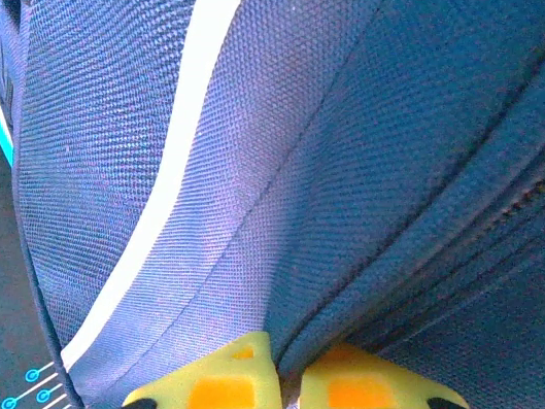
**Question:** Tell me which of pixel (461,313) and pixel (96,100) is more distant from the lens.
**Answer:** Pixel (96,100)

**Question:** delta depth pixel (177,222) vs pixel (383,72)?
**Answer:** 45 mm

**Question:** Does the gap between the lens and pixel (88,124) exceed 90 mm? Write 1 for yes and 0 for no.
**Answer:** 1

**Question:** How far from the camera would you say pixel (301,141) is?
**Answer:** 89 mm

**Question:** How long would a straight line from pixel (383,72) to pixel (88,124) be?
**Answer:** 102 mm

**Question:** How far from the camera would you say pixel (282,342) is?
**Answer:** 79 mm

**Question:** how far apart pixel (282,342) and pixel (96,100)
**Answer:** 97 mm

